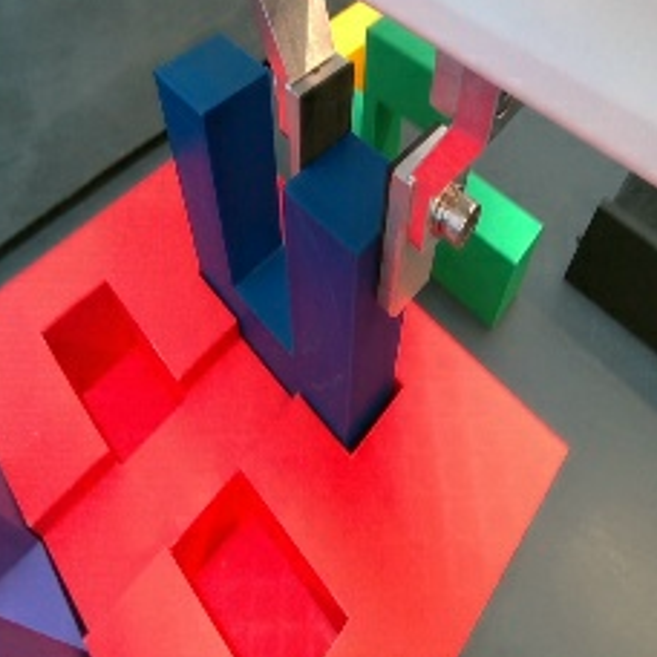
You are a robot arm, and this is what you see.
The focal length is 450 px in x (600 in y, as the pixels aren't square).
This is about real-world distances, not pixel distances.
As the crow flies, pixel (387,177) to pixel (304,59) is 3.8cm.
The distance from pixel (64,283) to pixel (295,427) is 12.9cm.
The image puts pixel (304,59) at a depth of 13.1cm.
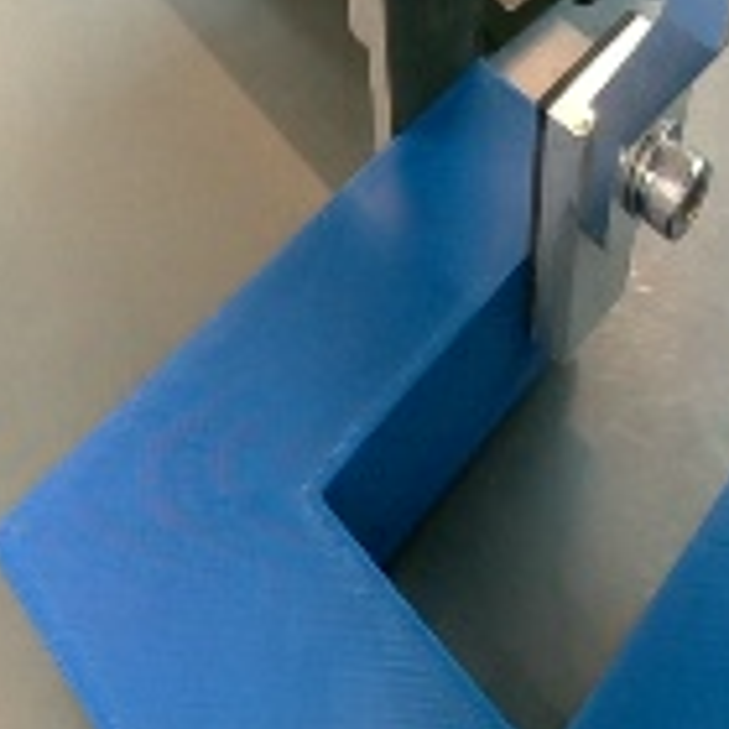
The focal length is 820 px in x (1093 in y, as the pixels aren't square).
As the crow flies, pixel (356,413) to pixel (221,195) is 7.9cm.
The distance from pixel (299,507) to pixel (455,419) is 3.6cm.
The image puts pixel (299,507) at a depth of 11.9cm.
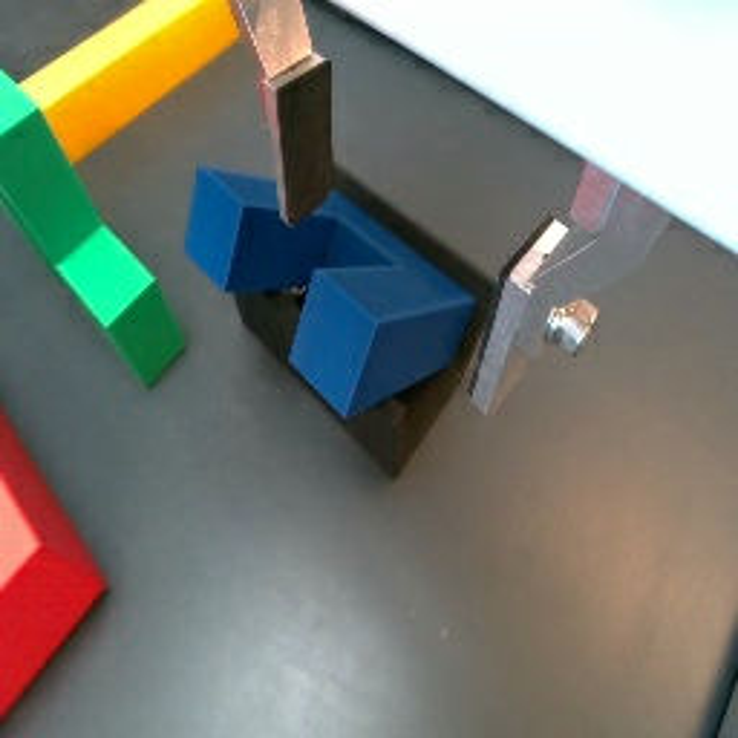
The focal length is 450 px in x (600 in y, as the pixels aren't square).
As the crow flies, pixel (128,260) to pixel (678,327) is 31.0cm.
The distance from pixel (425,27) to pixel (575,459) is 19.5cm.
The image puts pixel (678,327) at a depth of 25.8cm.
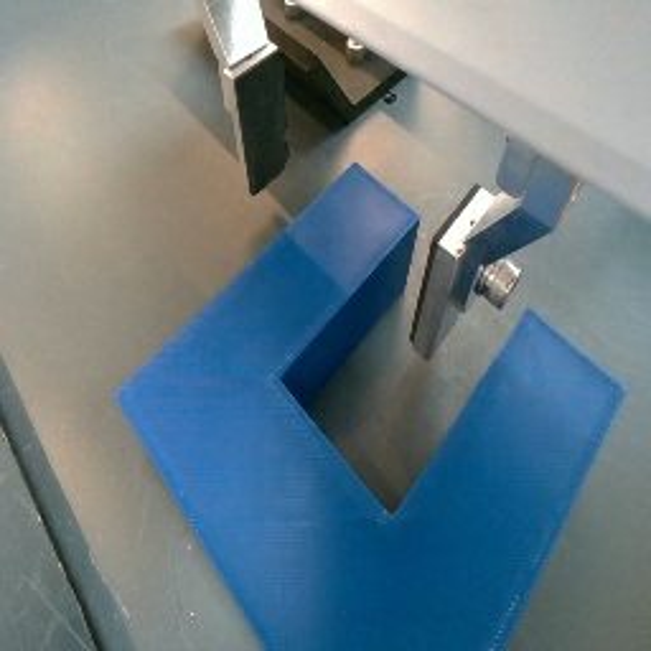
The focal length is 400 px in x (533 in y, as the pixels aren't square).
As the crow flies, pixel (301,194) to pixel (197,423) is 10.3cm.
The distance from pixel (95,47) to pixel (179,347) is 20.3cm.
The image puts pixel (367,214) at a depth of 13.5cm.
